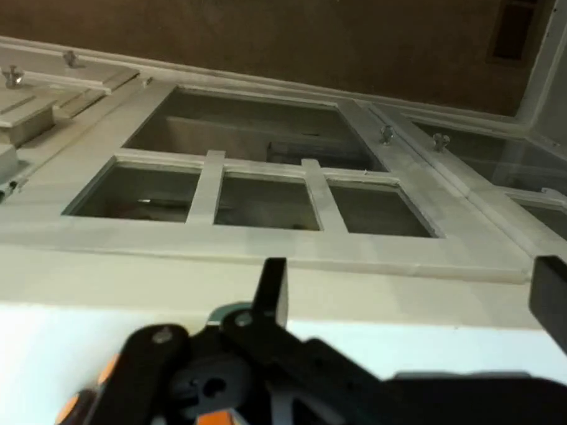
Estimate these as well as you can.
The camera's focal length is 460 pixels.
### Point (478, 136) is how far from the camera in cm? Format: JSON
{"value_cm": 115.3}

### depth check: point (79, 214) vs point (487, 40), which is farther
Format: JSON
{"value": "point (487, 40)"}

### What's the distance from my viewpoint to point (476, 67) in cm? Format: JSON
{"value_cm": 124.1}

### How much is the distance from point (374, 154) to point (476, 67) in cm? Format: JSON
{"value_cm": 70.5}

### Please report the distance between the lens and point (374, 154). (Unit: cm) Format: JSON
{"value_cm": 74.6}

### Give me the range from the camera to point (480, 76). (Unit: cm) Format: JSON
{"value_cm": 125.3}

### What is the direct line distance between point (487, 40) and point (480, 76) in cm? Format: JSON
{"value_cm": 9.9}

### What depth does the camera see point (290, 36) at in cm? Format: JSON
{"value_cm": 117.1}

